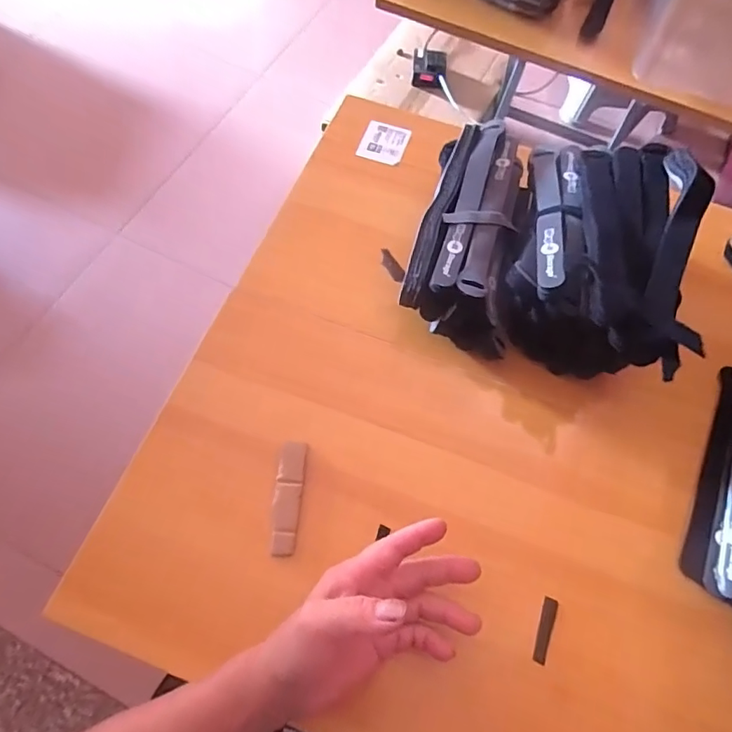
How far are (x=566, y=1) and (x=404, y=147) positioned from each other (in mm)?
425

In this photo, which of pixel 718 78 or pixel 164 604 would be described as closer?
pixel 164 604

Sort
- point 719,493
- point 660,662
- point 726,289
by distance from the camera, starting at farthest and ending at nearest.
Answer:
1. point 726,289
2. point 660,662
3. point 719,493

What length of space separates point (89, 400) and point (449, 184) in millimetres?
987

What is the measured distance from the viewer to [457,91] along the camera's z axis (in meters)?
1.104

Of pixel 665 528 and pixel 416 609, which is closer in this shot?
pixel 416 609

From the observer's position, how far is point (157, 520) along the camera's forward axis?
0.433 meters

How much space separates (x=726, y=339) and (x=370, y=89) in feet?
2.798

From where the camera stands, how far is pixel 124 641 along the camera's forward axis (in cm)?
42.6

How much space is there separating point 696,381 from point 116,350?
1110 mm

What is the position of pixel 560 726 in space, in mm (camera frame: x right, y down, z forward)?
(180, 334, 461)

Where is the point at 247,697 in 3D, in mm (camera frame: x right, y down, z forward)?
(-72, 201, 302)

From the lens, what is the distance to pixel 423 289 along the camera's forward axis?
42.0 cm

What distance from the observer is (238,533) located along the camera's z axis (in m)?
0.502

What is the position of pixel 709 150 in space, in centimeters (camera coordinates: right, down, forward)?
(88.7, -55.6, 128.3)

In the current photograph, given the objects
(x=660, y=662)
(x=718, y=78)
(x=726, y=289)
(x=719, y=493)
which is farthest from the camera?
(x=718, y=78)

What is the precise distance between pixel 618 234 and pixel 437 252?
14.0cm

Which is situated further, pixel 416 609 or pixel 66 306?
pixel 66 306

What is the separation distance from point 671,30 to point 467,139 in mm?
720

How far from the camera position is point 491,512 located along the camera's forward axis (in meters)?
0.535

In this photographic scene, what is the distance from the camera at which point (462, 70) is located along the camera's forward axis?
107.8cm

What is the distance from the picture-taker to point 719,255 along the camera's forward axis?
19.95 inches

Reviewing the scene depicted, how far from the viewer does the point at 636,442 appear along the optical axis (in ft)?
1.636
